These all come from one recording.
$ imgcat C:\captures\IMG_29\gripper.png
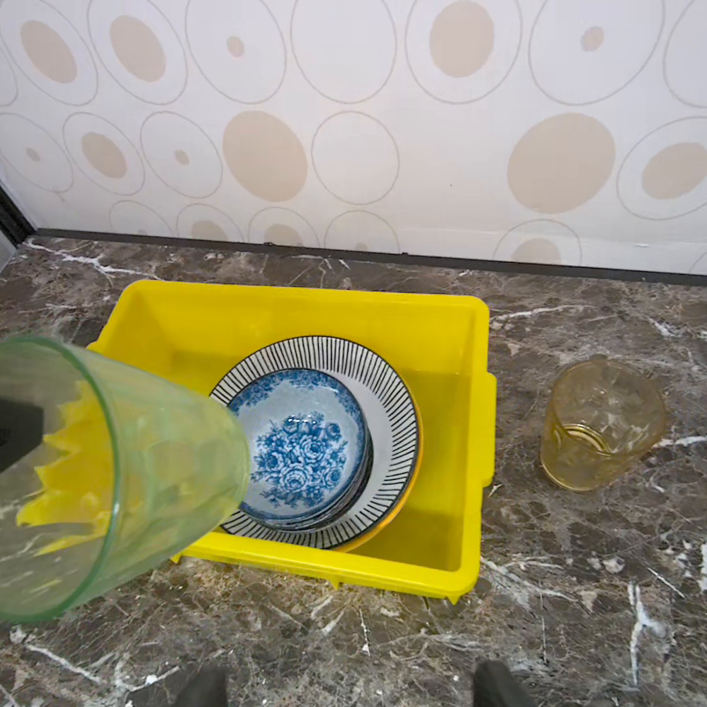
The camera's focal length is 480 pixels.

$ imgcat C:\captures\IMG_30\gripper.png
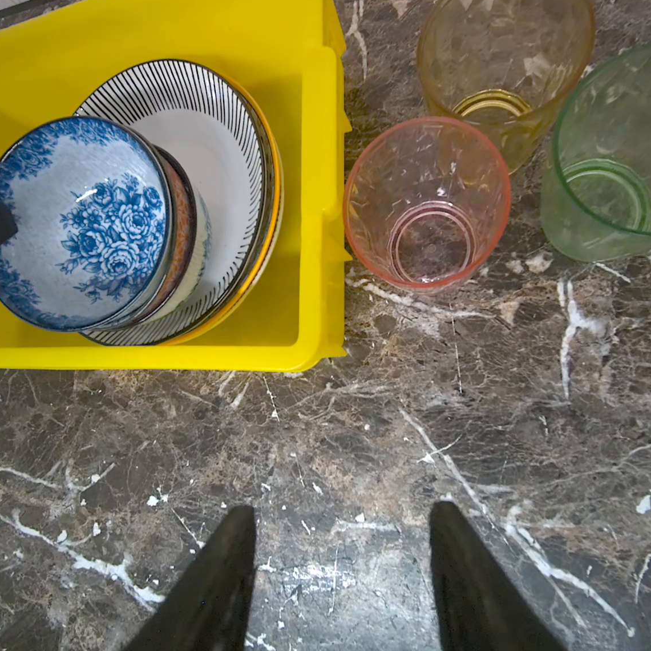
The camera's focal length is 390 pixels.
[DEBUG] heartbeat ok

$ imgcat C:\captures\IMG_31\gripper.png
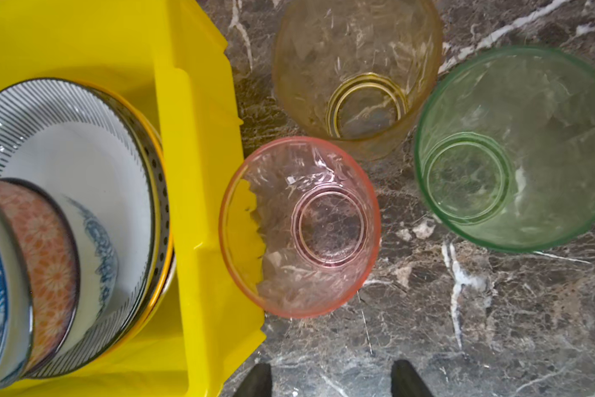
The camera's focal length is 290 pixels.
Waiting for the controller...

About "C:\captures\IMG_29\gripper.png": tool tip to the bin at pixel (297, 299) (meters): 0.399
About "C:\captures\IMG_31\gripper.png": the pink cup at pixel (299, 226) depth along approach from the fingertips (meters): 0.143
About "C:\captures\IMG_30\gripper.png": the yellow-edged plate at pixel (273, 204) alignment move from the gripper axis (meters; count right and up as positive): [-0.044, 0.027]
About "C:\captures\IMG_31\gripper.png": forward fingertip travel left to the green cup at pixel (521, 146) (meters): 0.125
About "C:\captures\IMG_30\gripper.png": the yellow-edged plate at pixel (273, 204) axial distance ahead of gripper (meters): 0.197
